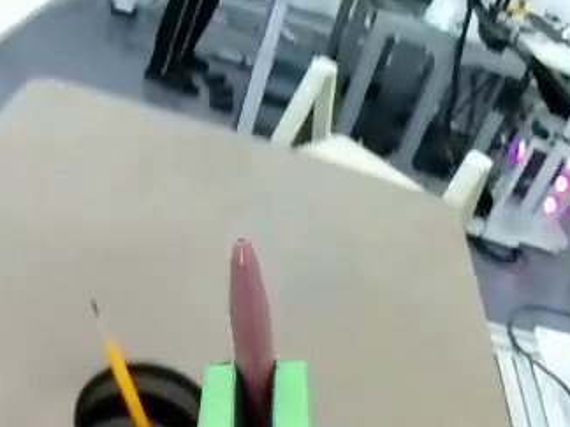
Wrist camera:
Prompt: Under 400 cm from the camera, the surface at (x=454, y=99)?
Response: Yep

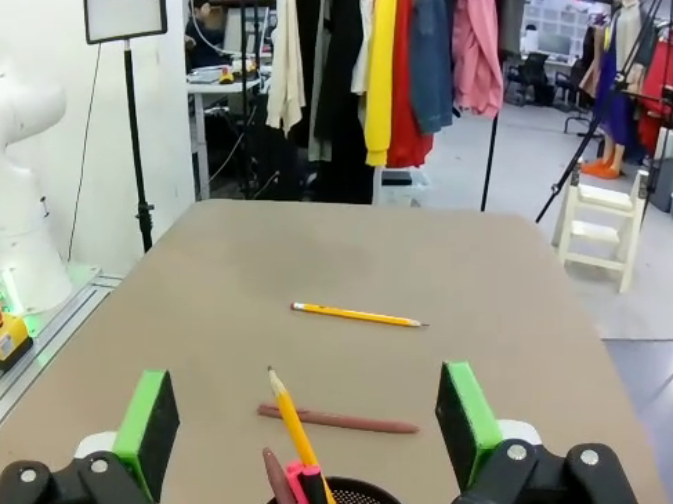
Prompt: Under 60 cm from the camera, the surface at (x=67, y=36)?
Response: Nope

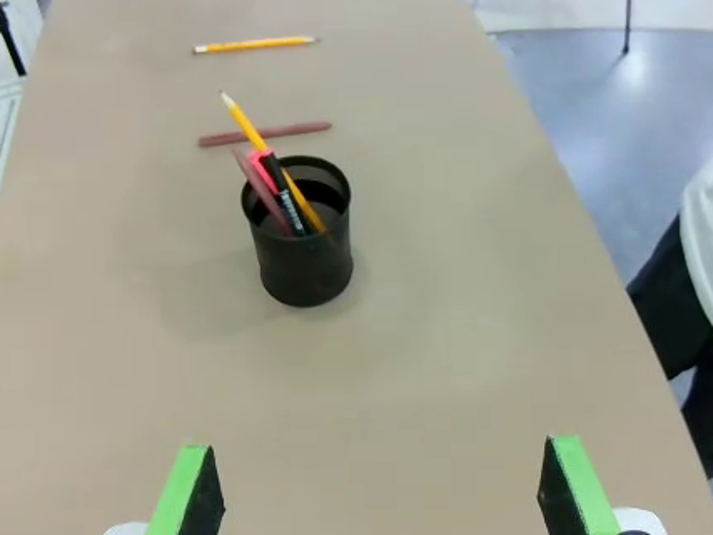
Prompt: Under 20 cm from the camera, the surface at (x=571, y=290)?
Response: Nope

